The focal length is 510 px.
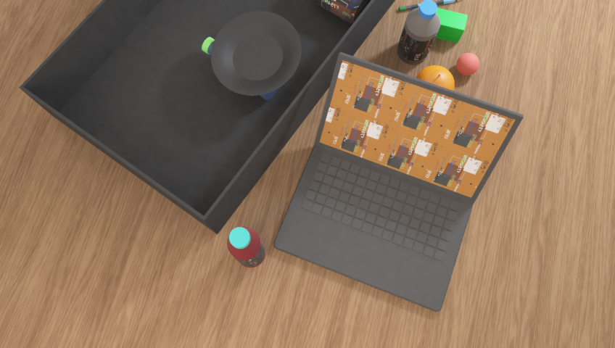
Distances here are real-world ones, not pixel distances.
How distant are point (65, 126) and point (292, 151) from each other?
43.6 cm

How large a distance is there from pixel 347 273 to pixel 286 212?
0.152 meters

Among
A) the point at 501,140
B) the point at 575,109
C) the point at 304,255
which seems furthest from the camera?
the point at 575,109

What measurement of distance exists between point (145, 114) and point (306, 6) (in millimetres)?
390

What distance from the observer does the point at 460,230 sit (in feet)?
2.955

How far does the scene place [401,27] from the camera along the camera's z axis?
103.6 centimetres

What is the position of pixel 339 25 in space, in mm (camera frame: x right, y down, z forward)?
(64, -300, 1034)

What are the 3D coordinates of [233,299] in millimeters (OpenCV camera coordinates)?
(-128, 216, 878)

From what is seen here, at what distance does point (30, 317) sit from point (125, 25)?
0.563 meters

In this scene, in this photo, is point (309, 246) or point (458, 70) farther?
point (458, 70)

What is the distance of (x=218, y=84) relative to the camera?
99.5 cm

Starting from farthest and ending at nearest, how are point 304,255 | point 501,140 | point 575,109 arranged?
point 575,109 → point 304,255 → point 501,140

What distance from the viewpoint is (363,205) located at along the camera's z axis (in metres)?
0.913

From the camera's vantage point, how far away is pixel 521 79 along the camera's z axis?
3.286ft

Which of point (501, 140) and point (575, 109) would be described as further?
point (575, 109)

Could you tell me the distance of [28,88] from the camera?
87.8 cm

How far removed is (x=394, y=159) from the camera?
913 millimetres

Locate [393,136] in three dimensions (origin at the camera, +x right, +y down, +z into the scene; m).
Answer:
(0.149, -0.065, 0.887)

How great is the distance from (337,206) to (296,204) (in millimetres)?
73

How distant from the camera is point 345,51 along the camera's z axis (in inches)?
37.30

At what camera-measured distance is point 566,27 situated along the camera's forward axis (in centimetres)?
103.6

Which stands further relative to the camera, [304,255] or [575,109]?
[575,109]

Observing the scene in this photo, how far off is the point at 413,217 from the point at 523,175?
0.228m
